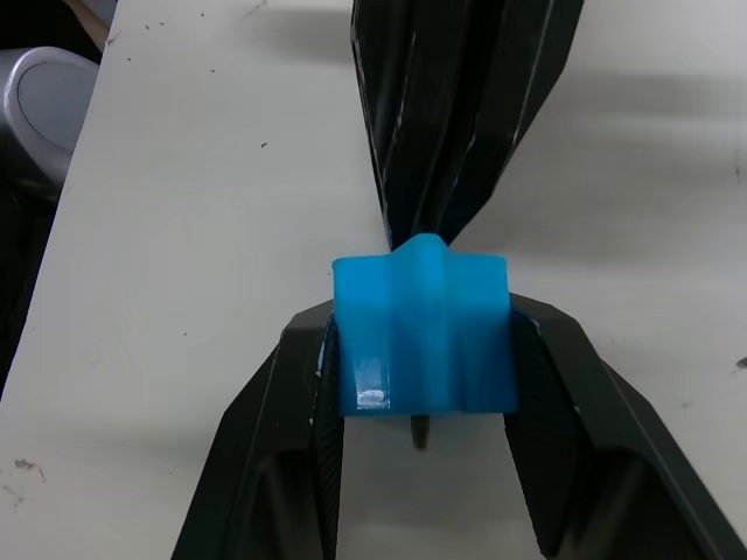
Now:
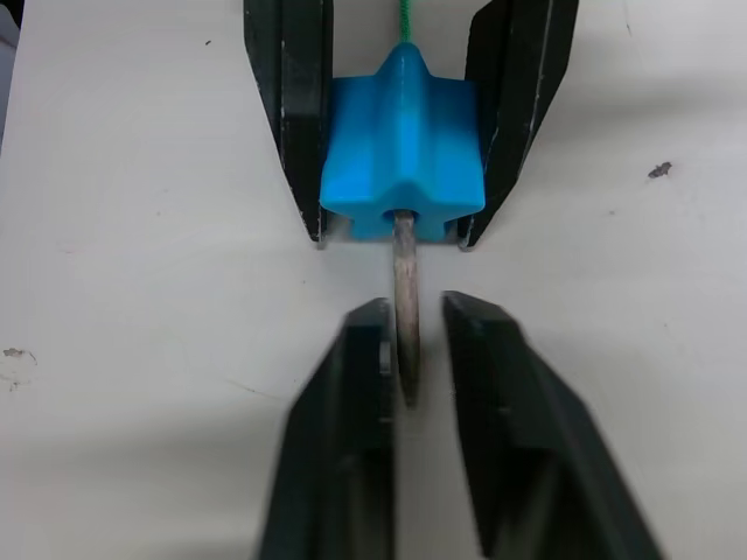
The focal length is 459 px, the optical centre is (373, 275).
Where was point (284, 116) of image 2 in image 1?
moved
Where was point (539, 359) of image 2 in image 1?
on the gripper
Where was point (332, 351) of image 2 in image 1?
on the gripper
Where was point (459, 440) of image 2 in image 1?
on the gripper
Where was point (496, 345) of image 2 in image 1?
on the gripper
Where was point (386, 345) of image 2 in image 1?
on the gripper
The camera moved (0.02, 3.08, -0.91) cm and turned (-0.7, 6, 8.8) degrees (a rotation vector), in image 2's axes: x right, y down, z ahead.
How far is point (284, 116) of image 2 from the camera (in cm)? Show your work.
Match in image 1: it moved, so can't triangulate
Estimated depth ≈ 8.4 cm
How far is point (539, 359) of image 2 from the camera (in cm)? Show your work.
Match in image 1: it moves with the camera, so can't triangulate
Estimated depth ≈ 7.2 cm
